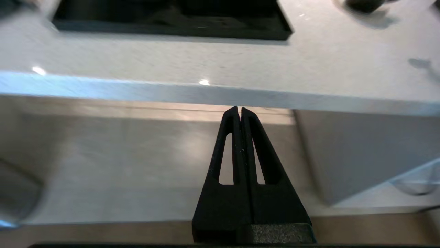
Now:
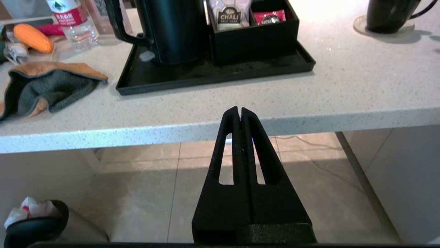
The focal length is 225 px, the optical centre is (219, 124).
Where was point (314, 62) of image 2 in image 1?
[292, 31]
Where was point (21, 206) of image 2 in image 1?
out of view
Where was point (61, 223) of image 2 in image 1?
out of view
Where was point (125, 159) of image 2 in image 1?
[63, 101]
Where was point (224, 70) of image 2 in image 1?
[193, 20]
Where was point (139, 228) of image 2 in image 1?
[81, 176]
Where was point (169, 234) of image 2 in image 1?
[115, 184]
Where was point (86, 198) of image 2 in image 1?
[14, 141]
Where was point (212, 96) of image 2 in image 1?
[177, 51]
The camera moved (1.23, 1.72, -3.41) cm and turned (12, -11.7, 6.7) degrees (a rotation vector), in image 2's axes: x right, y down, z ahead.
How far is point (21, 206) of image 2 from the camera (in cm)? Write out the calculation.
Same point in image 1: out of view, so can't triangulate
Depth by eye ≈ 94.8 cm
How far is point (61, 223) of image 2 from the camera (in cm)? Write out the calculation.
Same point in image 1: out of view, so can't triangulate
Depth by eye ≈ 88.7 cm
